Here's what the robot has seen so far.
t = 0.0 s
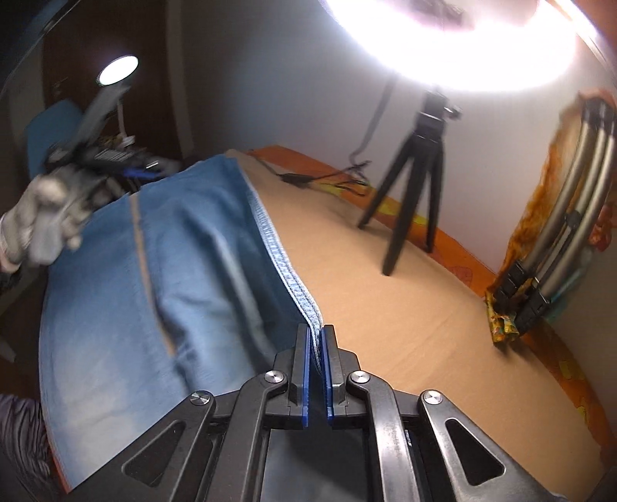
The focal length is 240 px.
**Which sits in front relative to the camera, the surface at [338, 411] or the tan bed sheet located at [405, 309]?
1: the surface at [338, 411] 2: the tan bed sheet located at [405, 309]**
1: the surface at [338, 411]

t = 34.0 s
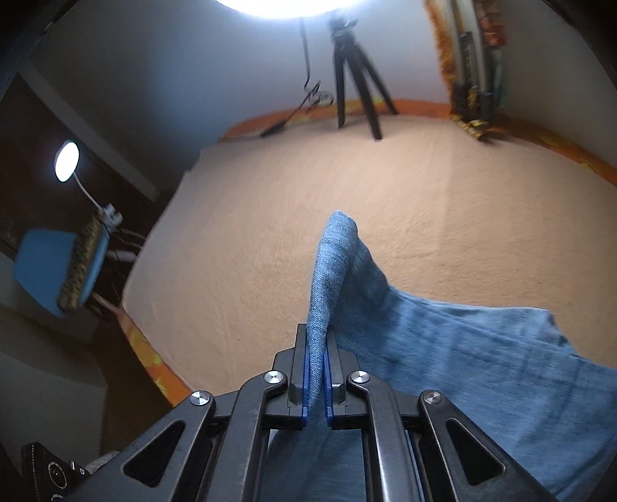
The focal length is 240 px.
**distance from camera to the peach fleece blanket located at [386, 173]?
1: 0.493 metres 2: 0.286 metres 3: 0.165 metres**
2: 0.286 metres

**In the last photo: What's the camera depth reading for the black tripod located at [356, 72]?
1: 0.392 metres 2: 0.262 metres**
2: 0.262 metres

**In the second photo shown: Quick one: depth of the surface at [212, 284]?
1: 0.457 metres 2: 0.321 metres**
2: 0.321 metres

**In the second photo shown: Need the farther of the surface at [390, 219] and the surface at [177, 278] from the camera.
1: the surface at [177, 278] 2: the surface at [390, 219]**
1: the surface at [177, 278]

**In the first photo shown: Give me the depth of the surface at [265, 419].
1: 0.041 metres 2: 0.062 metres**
2: 0.062 metres

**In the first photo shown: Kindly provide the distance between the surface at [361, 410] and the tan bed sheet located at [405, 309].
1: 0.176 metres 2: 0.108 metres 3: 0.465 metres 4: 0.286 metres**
1: 0.176 metres

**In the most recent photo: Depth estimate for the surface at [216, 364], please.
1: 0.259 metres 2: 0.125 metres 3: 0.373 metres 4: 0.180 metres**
1: 0.259 metres

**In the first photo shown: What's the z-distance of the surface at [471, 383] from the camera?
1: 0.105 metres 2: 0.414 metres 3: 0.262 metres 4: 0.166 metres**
4: 0.166 metres

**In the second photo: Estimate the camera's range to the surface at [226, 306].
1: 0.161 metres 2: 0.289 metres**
2: 0.289 metres

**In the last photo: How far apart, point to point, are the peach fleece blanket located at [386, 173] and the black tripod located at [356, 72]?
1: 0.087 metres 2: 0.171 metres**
2: 0.171 metres

